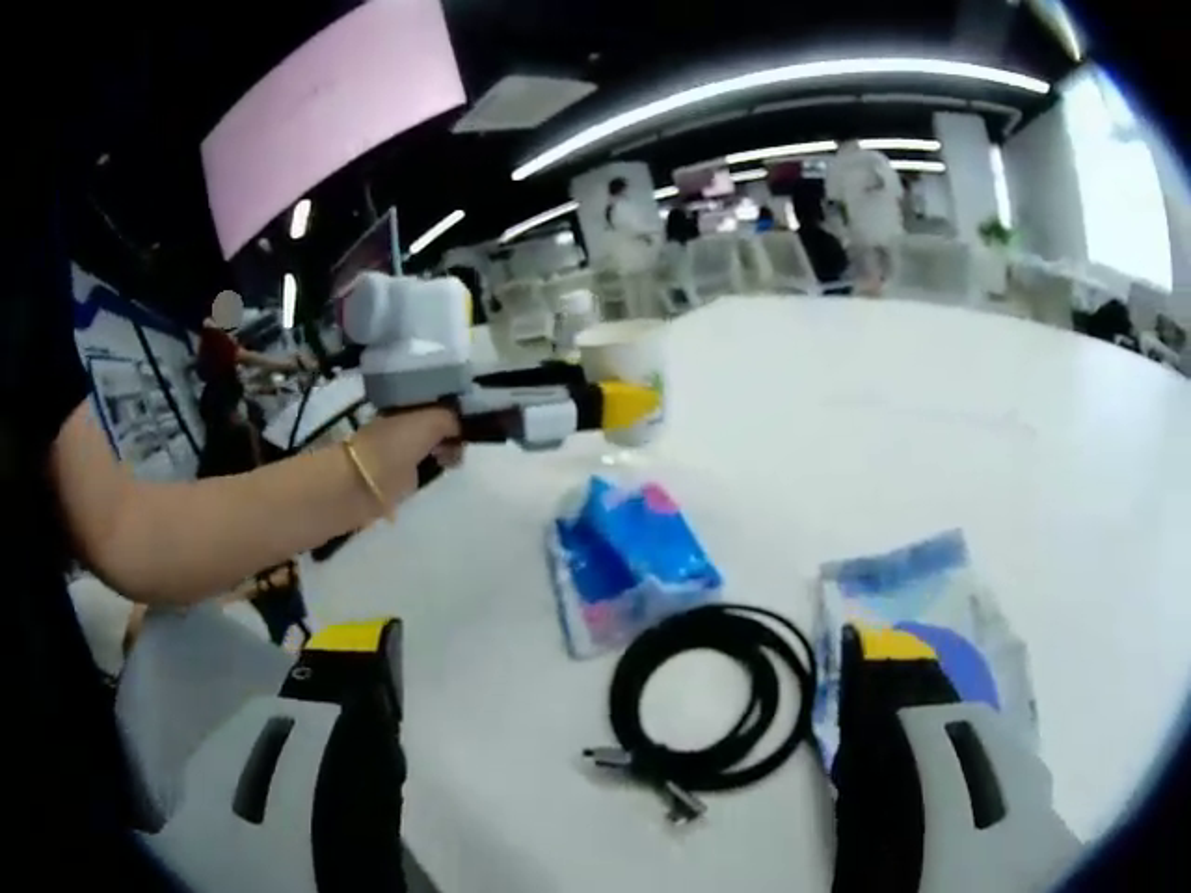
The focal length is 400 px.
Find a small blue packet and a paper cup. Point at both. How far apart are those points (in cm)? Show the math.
Small blue packet: pixel (629, 566), depth ≈ 23.0 cm
Paper cup: pixel (618, 352), depth ≈ 24.9 cm
Gap in the image plane ≈ 13.3 cm
Depth gap = 24.9 − 23.0 = 1.9 cm
Straight-line distance = √(gap in the image plane² + depth gap²) = √(13.3² + 1.9²) = 13.4 cm
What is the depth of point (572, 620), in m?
0.243
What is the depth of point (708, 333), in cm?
76.7
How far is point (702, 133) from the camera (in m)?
4.042
